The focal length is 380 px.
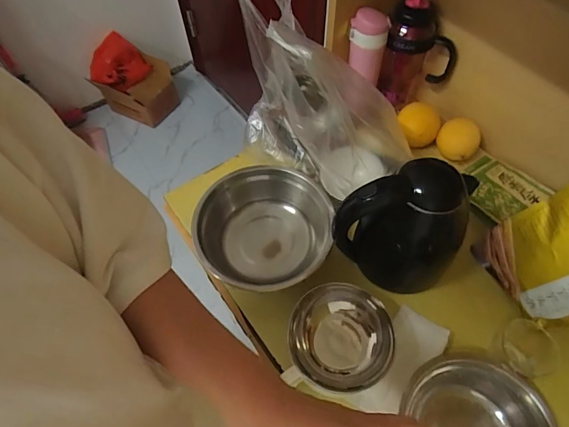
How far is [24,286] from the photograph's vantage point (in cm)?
21.0

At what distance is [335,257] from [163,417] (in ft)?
1.304

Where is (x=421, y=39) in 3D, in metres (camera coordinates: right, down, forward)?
(0.269, -0.341, 0.731)

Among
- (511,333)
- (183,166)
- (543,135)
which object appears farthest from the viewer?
(183,166)

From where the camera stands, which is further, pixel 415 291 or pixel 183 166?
pixel 183 166

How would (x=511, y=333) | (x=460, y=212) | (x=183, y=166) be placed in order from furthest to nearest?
(x=183, y=166) > (x=511, y=333) > (x=460, y=212)

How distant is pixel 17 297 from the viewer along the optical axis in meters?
0.206

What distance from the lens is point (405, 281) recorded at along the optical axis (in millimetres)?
624

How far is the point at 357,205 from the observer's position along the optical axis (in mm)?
514

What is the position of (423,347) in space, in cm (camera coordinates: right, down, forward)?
(21.1, 20.1, 58.4)

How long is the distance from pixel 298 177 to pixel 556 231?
40.0 cm

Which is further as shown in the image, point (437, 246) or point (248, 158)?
point (248, 158)

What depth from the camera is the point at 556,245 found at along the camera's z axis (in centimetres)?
52.0

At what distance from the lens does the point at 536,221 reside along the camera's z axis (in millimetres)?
544

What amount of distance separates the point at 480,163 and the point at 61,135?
2.470 ft

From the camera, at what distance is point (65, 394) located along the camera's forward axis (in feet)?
0.728

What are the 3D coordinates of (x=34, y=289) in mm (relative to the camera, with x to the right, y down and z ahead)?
(-136, 41, 215)

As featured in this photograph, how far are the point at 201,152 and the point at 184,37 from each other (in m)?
0.748

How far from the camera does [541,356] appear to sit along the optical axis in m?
0.567

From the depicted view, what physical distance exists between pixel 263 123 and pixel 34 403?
583 millimetres

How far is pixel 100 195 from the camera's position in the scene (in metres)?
0.288

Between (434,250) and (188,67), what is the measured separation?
2.190 metres
